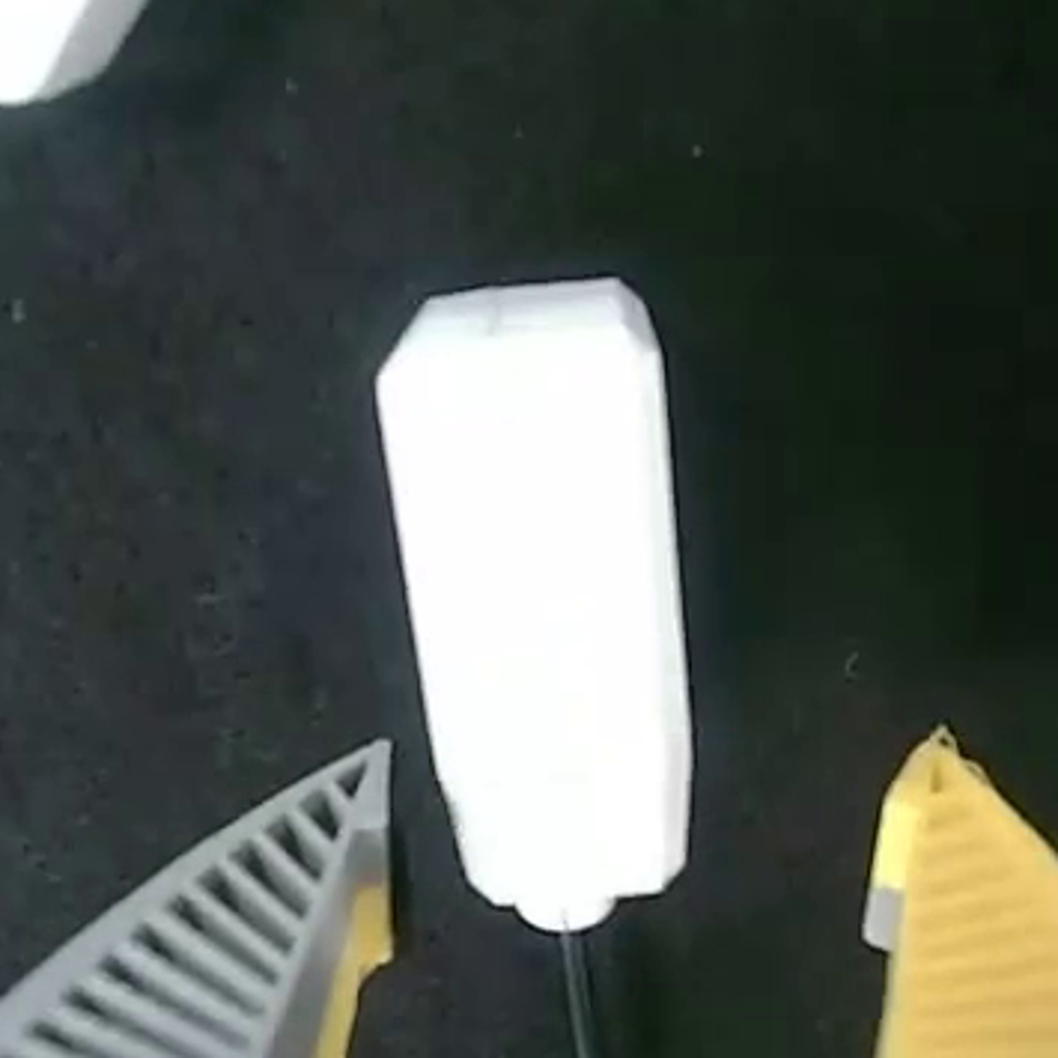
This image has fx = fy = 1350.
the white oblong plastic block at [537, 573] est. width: 2.1 centimeters.
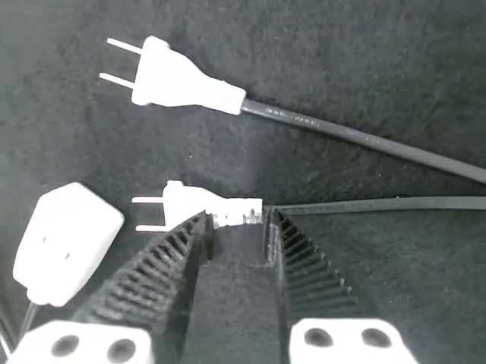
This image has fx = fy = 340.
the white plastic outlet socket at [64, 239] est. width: 3.3 centimeters.
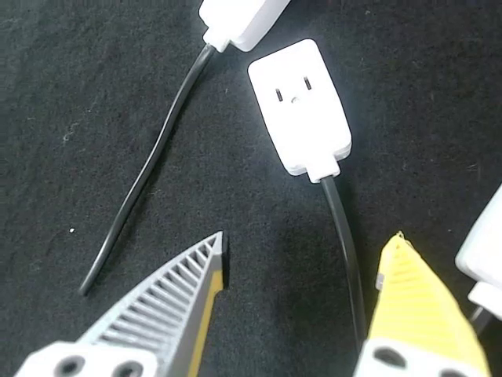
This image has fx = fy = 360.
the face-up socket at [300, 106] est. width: 3.0 centimeters.
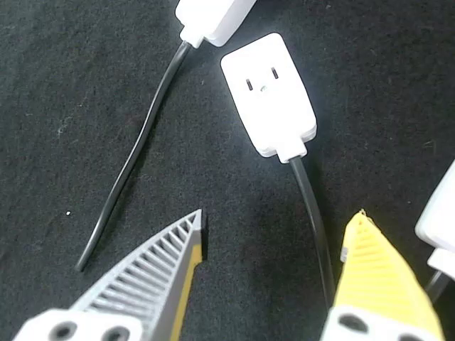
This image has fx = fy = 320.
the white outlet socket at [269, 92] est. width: 3.0 centimeters.
